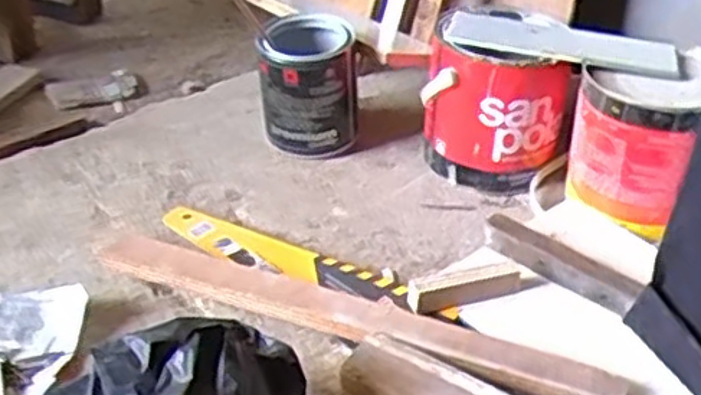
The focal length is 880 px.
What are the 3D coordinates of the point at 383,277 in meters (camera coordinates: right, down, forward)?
(0.031, 0.075, 0.827)

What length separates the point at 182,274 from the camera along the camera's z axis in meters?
0.788

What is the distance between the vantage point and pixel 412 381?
2.258ft

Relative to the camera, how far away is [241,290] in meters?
0.774

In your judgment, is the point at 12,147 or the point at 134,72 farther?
the point at 134,72

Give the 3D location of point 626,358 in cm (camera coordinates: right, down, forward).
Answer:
(26.1, 15.2, 82.7)

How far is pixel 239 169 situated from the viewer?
3.177 ft

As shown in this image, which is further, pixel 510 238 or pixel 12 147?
pixel 12 147

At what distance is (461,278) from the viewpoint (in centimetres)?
77.3

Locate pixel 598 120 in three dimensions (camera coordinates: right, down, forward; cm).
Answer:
(24.4, -7.6, 86.0)

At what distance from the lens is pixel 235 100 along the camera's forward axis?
1.085m

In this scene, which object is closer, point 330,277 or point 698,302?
point 698,302

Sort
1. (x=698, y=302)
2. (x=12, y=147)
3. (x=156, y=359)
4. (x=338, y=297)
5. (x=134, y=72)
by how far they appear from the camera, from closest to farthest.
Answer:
(x=698, y=302), (x=156, y=359), (x=338, y=297), (x=12, y=147), (x=134, y=72)

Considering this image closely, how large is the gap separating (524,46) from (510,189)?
6.12 inches

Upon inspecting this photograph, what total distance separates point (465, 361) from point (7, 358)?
0.364 metres

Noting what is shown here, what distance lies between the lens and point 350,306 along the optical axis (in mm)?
761

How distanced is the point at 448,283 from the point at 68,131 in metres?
0.495

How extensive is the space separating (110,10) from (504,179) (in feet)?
2.356

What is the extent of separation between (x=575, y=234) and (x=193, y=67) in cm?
60.9

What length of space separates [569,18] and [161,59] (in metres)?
0.561

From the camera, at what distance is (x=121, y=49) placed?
49.14 inches

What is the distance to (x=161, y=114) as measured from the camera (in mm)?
1046

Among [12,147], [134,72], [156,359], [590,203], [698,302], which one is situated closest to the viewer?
[698,302]
